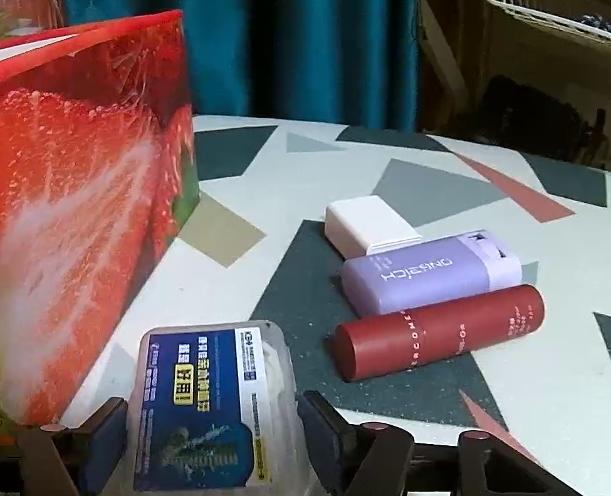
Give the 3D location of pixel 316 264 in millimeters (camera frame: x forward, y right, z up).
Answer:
(257, 6, -9)

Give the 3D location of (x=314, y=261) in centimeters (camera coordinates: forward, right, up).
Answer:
(26.1, 0.5, -0.7)

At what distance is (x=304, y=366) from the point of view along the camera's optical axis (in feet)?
0.633

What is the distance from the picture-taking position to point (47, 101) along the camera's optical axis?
0.444 ft

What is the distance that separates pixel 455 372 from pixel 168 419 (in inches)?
5.10

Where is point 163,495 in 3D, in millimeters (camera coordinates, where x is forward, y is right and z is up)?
(96, -32, -58)

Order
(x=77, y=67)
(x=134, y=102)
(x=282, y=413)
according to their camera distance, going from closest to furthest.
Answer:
(x=282, y=413) → (x=77, y=67) → (x=134, y=102)

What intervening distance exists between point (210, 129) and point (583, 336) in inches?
15.07

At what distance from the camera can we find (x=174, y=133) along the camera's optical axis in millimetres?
256

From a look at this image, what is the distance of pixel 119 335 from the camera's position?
7.99 inches

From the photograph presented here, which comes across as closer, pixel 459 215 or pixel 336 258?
pixel 336 258

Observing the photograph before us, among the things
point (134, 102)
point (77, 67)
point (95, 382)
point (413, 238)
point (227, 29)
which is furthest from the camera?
point (227, 29)

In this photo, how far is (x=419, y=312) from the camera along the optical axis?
19.0cm

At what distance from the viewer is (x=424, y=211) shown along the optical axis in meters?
0.318

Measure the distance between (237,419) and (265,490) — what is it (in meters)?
0.021

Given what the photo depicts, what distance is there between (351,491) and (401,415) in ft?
0.362

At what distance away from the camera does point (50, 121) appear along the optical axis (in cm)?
13.8

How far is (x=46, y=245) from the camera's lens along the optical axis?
0.143m

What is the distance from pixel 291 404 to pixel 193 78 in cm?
46.9

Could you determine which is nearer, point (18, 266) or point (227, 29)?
point (18, 266)

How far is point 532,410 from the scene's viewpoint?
0.174 metres

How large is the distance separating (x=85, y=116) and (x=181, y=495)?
139 mm

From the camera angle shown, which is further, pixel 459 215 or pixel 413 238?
pixel 459 215
